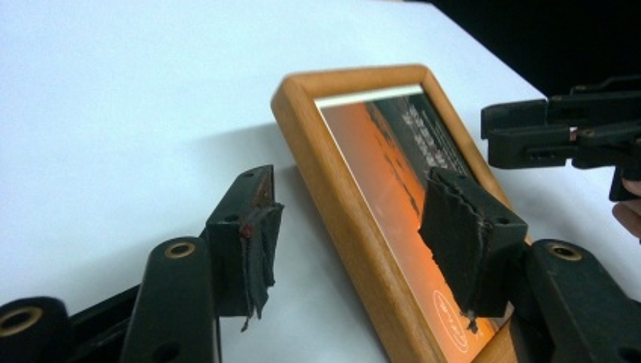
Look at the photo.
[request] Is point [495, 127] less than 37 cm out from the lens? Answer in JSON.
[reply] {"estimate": true}
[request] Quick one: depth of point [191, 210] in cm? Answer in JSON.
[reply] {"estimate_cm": 16.9}
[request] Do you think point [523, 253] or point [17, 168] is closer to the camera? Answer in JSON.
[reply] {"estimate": "point [523, 253]"}
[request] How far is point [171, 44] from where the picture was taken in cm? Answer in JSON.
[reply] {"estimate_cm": 24.6}
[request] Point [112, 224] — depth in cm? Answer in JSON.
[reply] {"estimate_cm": 15.1}
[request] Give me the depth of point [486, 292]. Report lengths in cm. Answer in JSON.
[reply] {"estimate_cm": 7.7}
